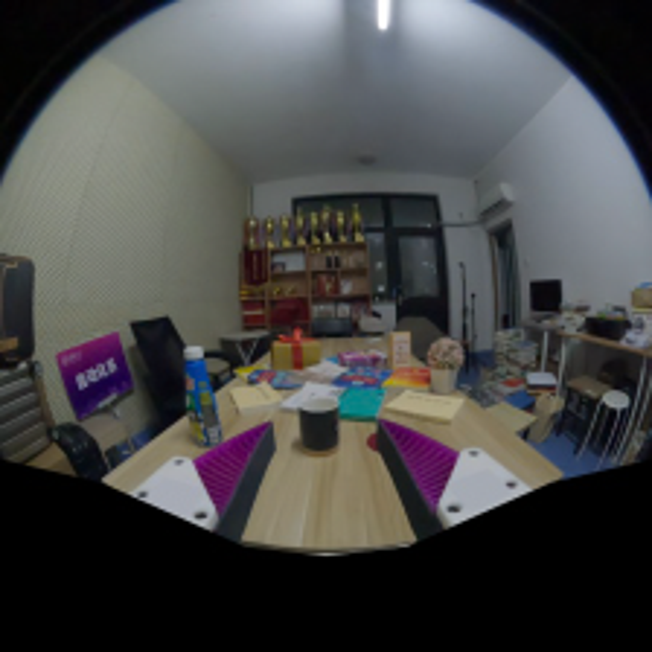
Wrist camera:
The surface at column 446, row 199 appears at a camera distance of 3.53 m.
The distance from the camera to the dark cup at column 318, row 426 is 0.45 m.
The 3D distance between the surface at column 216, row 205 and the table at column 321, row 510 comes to 3.28 m.
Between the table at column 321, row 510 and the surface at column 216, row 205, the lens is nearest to the table at column 321, row 510.
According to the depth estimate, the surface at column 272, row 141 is 2.50 m from the camera.
